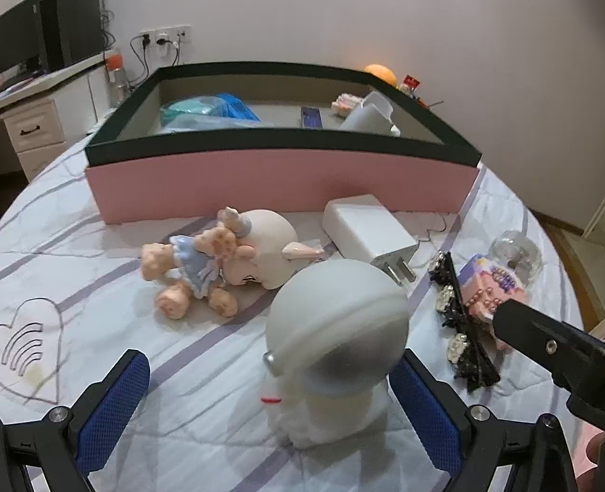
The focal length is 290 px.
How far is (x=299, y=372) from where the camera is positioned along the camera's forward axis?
0.074 metres

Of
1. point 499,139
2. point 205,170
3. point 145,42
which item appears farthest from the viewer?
point 499,139

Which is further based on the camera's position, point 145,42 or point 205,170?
point 145,42

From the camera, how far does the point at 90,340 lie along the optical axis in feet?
0.352

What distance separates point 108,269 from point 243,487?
133mm

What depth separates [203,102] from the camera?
24.6 cm

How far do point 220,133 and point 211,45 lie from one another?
49.47 inches

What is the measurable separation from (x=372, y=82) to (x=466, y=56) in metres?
1.284

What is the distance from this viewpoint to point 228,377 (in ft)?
0.365

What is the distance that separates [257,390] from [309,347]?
0.055 m

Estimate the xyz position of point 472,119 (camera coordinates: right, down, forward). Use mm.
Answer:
(970, -713, 1323)

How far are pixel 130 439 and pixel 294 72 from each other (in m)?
0.395

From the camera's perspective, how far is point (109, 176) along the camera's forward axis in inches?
5.60

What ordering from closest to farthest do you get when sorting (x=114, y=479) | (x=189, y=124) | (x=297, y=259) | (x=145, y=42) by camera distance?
(x=114, y=479) < (x=297, y=259) < (x=189, y=124) < (x=145, y=42)

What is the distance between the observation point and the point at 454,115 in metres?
1.316

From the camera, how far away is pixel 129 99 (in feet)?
0.646

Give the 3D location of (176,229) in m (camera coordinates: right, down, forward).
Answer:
(-0.076, -0.011, 0.166)

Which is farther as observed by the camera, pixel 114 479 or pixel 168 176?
pixel 168 176

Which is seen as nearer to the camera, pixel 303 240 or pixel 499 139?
pixel 303 240

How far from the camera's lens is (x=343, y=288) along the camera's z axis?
7.8 cm

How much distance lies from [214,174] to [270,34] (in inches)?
48.61

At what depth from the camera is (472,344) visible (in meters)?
0.130

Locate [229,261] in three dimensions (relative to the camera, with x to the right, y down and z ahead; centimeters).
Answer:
(-3.2, 0.6, 12.4)
